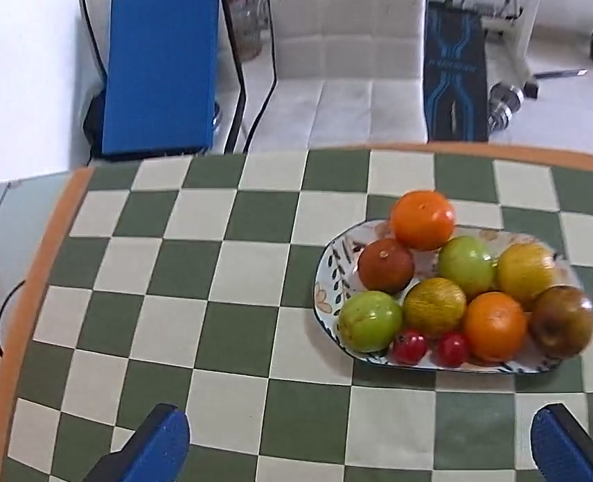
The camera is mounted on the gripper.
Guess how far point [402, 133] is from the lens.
Maybe 38.3 inches.
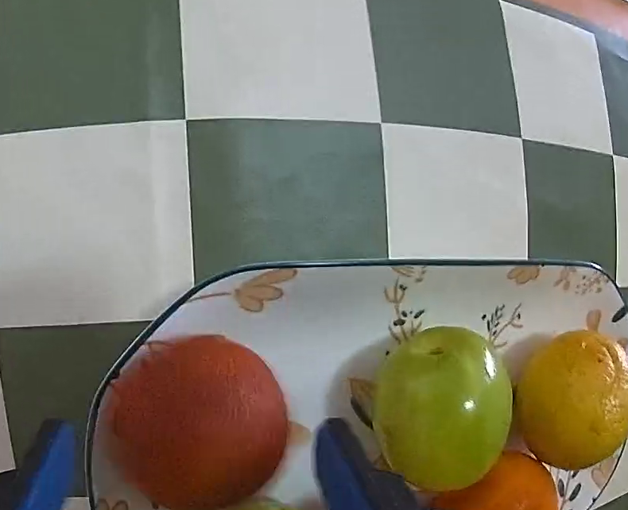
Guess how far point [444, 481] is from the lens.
Maybe 6.3 inches.
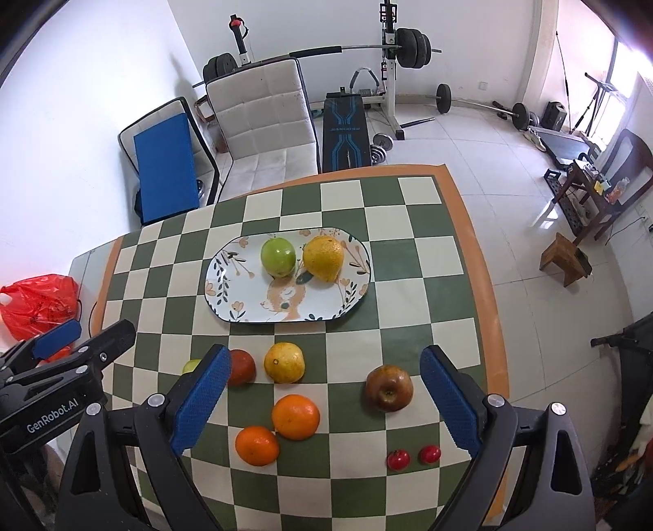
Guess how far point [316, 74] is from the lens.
Maybe 60.9 inches.
